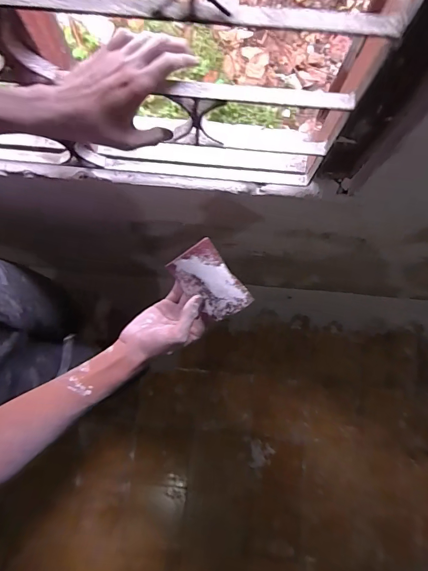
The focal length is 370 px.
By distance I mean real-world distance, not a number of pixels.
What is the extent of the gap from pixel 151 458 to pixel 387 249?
1045mm

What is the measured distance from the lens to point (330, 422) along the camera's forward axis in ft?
4.44

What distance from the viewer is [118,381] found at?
0.47 meters

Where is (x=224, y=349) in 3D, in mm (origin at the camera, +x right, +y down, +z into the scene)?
(38, 238, 1395)

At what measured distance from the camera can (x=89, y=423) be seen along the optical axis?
1331mm

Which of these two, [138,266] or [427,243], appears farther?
[138,266]

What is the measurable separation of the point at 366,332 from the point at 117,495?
3.509 ft

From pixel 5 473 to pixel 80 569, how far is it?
47.15 inches

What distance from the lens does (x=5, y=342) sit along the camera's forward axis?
0.56 m

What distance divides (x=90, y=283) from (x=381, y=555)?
56.90 inches

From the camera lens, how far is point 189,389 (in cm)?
137.0

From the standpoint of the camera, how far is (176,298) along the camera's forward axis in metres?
0.53

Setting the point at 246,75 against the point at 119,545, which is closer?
the point at 119,545

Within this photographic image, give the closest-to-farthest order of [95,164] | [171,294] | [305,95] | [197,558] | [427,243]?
[305,95] → [171,294] → [95,164] → [427,243] → [197,558]

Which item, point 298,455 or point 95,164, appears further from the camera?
point 298,455

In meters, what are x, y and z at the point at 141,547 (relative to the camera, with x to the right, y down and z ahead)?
(-0.252, 0.907, 1.295)

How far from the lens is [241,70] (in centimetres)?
174.0

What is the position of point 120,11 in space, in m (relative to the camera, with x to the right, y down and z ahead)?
(-0.080, -0.236, 0.319)

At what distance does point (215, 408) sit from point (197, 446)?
146 millimetres

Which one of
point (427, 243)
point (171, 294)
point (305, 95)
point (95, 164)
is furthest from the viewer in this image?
point (427, 243)

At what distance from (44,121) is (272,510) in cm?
138.3

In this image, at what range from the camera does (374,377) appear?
1.36 m

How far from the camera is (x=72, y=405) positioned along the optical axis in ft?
1.48
